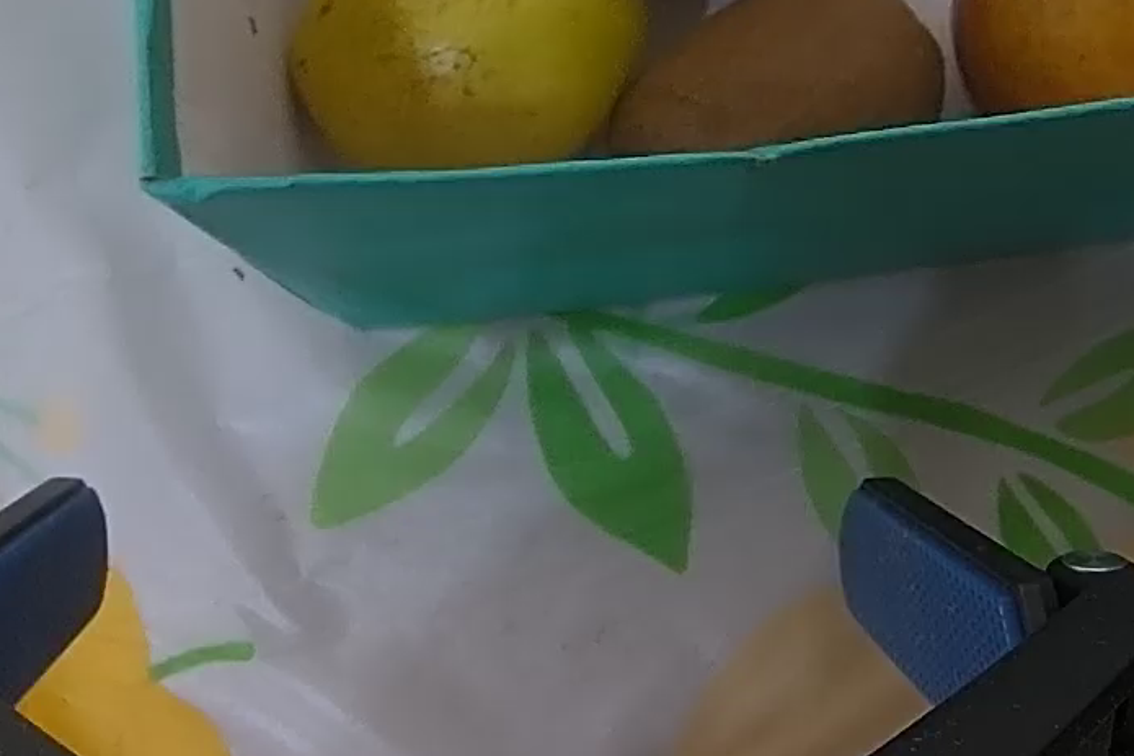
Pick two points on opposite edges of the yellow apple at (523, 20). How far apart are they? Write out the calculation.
True size ~ 6.6 cm
Opposite edges: (294, 31), (648, 14)
Size in the image = sqrt((648 - 294)**2 + (31 - 14)**2) = 354 px
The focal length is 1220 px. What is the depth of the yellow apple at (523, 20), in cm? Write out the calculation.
Depth = focal length * true size / size in the image = 1220 * 6.6 / 354 = 22.7 cm
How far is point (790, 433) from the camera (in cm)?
23.4
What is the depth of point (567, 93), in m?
0.215
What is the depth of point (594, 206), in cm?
16.0
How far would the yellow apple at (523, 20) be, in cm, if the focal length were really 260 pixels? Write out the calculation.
Depth = focal length * true size / size in the image = 260 * 6.6 / 354 = 4.8 cm
